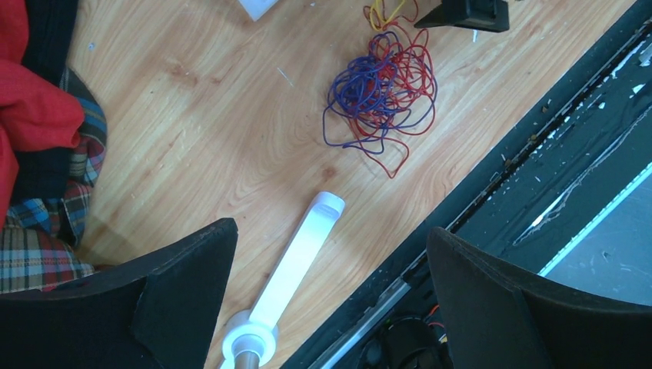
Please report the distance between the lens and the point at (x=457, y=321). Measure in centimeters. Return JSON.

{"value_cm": 10.9}

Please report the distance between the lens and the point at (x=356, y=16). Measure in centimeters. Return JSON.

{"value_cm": 31.7}

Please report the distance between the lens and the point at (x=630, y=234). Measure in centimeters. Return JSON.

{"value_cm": 40.0}

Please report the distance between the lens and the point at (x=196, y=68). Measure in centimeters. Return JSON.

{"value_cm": 31.2}

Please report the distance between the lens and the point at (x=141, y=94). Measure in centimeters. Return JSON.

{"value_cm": 31.1}

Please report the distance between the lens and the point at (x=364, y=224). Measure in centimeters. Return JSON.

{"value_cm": 36.4}

